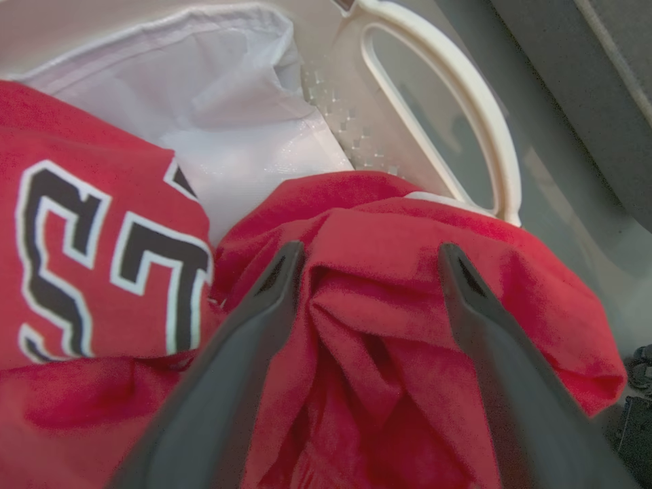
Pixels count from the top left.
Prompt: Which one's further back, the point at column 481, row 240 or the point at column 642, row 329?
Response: The point at column 642, row 329.

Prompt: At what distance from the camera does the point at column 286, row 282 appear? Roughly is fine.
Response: 0.09 m.

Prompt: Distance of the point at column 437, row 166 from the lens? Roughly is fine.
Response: 0.15 m.

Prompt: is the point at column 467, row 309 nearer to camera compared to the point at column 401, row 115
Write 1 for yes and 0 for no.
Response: 1

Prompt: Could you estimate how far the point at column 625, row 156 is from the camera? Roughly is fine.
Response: 0.26 m.

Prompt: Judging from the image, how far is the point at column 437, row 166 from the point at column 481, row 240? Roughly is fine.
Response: 0.05 m.

